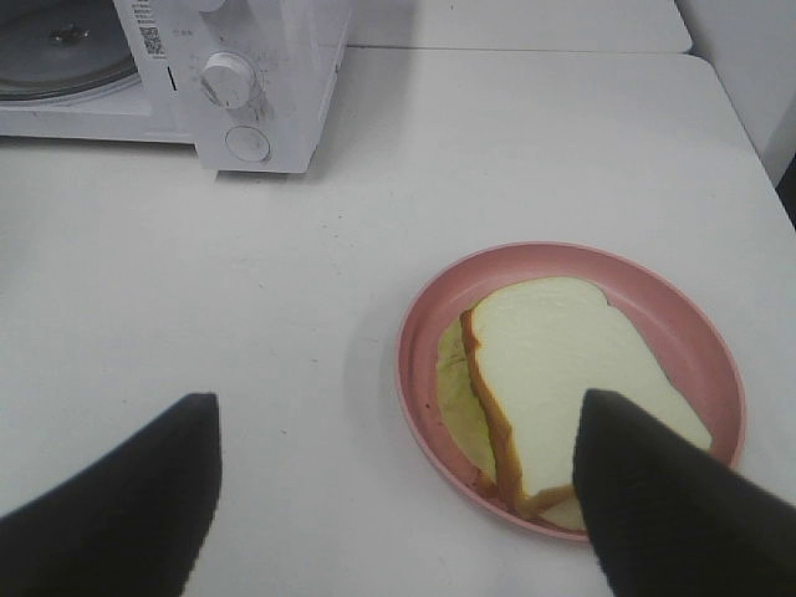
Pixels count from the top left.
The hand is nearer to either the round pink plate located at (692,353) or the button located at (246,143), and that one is the round pink plate.
